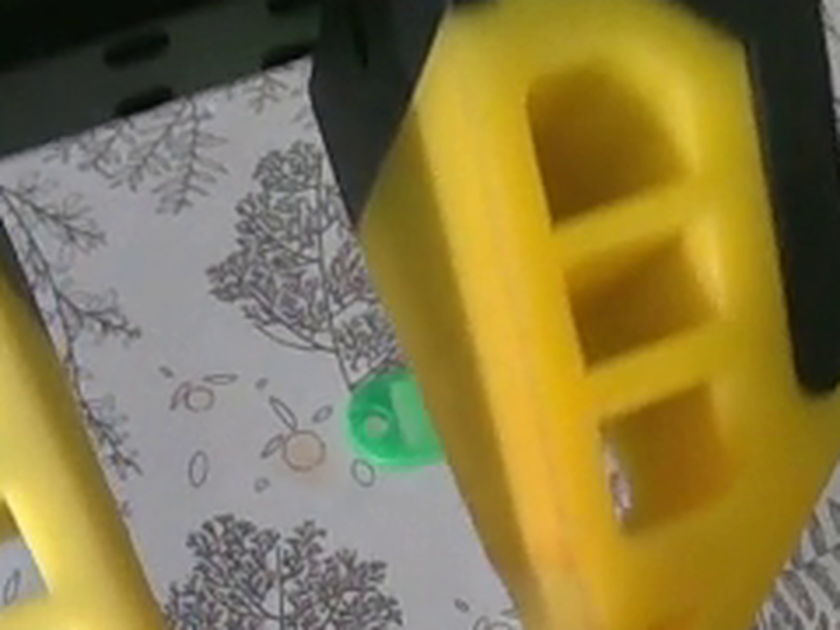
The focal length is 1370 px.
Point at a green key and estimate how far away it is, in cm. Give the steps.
Pixel: (386, 418)
Edge pixels: (368, 379), (405, 469)
Apparent span = sqrt((405 - 368)^2 + (469 - 379)^2) = 97 px
Actual span ≈ 2.2 cm
Depth = focal length * actual span / apparent span = 1370 * 2.2 / 97 = 31.1 cm
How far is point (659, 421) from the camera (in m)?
0.104
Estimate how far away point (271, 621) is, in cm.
27.8
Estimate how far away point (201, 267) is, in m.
0.309
